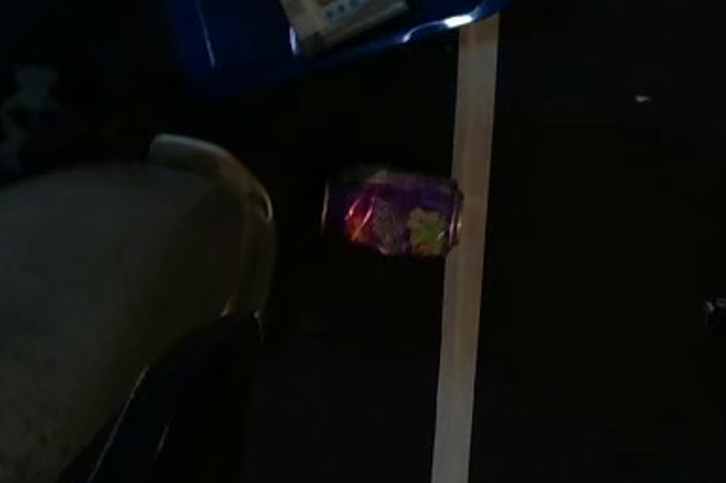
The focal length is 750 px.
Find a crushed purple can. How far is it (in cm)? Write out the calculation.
Position in the image: (392, 211)
Endpoints: (323, 201), (457, 223)
Size in the image = sqrt((457 - 323)**2 + (223 - 201)**2) = 136 px
Real size ~ 10.3 cm
Distance from the camera = focal length * real size / size in the image = 750 * 10.3 / 136 = 56.8 cm
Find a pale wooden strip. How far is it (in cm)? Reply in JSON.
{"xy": [463, 320], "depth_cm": 62.7}
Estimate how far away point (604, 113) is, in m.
0.610
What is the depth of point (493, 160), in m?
0.612
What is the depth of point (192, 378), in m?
0.084
